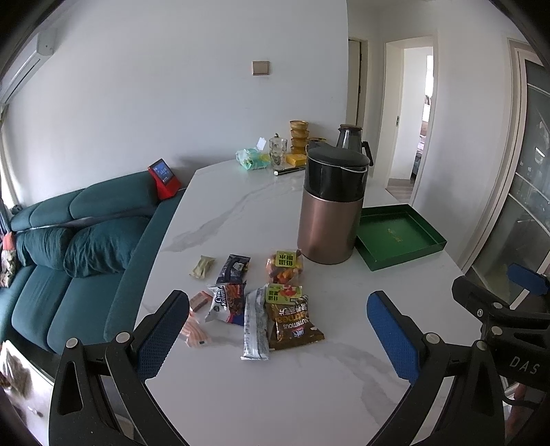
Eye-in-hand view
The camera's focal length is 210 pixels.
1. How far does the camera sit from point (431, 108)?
Along the camera's viewing axis, point (431, 108) is 118.2 centimeters out.
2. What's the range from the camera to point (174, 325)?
Point (174, 325) appears at a camera distance of 8.8 centimeters.
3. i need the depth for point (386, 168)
From the viewpoint of this photo, point (386, 168) is 241.4 centimeters away.
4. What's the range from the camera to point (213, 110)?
Measured from the camera, point (213, 110) is 96.3 centimeters away.
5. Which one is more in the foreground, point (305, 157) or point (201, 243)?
Of the two, point (305, 157) and point (201, 243), the one nearest the camera is point (201, 243).
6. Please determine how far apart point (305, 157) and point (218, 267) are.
Between point (305, 157) and point (218, 267), the distance is 74.2 centimeters.
